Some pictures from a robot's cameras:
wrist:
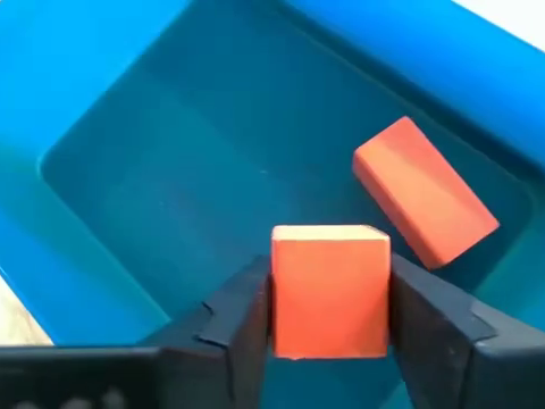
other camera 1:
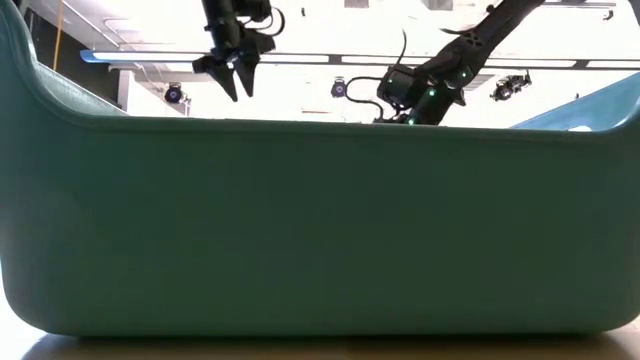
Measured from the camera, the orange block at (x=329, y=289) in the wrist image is 9.0 cm away.
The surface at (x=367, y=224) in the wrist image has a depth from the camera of 18.5 cm.
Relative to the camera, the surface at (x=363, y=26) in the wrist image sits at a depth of 18.6 cm.
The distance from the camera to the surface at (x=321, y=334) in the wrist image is 9.0 cm.
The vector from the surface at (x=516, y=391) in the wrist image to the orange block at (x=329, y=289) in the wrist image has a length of 4.7 cm.
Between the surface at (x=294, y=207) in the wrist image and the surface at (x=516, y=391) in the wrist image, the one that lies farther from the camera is the surface at (x=294, y=207) in the wrist image.
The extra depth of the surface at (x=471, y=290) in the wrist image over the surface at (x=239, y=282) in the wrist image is 8.2 cm.
